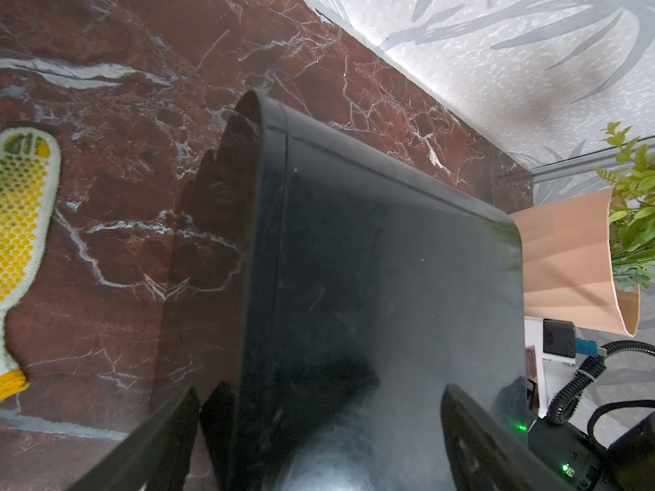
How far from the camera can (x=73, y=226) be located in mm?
190

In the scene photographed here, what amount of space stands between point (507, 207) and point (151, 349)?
70.0cm

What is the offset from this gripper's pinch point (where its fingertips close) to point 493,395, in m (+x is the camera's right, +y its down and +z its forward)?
(0.093, 0.026, 0.058)

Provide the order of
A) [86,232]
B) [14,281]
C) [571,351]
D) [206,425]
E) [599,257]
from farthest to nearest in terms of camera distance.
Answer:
[599,257]
[571,351]
[86,232]
[14,281]
[206,425]

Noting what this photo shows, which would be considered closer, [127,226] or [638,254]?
[127,226]

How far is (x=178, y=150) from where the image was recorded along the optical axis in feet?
0.770

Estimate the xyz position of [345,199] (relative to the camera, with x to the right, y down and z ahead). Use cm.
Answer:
(0.7, -1.6, 10.5)

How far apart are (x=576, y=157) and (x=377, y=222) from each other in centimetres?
86.9

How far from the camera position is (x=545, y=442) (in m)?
0.280

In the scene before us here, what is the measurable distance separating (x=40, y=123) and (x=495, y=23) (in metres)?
0.528

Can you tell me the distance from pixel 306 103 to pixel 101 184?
0.716ft

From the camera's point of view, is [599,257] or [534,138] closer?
[599,257]

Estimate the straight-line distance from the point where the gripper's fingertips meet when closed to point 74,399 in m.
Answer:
0.200

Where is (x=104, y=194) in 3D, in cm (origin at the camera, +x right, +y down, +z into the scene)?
(-16.9, -3.6, 20.2)

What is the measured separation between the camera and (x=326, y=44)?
34.6 centimetres

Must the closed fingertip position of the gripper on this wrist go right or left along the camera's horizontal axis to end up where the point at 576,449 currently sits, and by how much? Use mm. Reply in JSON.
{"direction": "right", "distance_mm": 239}

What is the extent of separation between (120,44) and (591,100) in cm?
73.6

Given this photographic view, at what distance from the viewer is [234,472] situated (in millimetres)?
72

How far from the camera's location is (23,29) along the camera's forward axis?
181 millimetres

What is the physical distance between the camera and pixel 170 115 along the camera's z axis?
23.3 centimetres

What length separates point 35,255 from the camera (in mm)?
174

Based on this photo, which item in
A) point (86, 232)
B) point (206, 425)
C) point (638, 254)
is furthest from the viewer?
point (638, 254)

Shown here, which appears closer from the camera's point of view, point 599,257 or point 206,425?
point 206,425

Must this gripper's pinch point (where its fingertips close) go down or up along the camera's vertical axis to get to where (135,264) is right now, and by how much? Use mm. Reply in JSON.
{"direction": "up", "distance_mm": 36}

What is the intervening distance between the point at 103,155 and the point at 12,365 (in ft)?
0.465

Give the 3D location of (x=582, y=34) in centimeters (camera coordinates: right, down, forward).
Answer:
(36.4, -28.3, 40.6)

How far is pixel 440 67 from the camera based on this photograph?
46.9 cm
